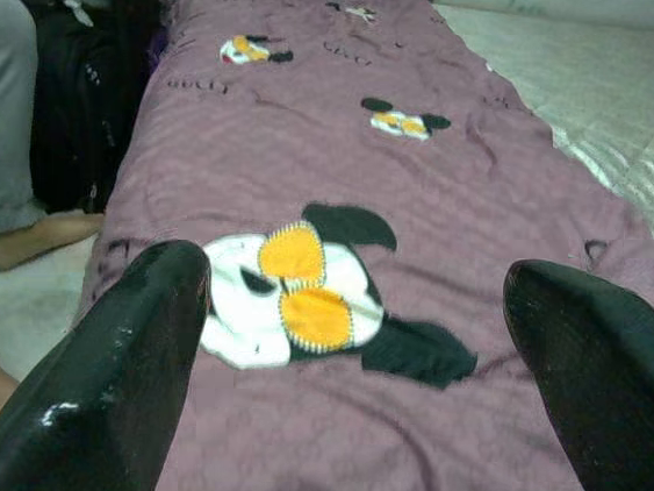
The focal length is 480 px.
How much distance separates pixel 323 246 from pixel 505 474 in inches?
10.20

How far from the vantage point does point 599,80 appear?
105.8 cm

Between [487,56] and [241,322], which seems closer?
[241,322]

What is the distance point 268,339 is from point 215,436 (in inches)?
3.85

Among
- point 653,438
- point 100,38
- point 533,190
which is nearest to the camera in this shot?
point 653,438

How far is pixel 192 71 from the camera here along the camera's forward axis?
0.779 meters

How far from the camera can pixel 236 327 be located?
39.6 cm

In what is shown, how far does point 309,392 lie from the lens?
34.0cm

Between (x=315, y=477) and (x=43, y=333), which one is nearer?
(x=315, y=477)

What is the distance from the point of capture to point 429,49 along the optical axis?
3.202ft

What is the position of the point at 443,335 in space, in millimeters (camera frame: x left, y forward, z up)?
(-101, 413, -78)

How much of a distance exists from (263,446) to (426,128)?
1.822 feet

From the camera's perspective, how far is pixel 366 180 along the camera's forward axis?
587 millimetres

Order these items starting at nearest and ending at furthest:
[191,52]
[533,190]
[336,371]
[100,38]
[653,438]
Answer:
1. [653,438]
2. [336,371]
3. [533,190]
4. [191,52]
5. [100,38]

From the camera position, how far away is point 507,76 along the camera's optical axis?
998mm

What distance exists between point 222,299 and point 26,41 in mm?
658

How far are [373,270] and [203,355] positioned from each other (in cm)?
18.0

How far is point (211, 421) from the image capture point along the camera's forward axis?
1.041 ft

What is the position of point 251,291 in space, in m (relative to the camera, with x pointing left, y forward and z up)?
(0.068, 0.425, -0.041)

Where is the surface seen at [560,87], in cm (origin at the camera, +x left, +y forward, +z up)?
(-49.3, 98.8, 33.3)

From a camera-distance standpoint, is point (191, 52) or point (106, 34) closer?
point (191, 52)

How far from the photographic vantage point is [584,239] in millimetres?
549

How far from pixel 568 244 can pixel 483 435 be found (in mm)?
304
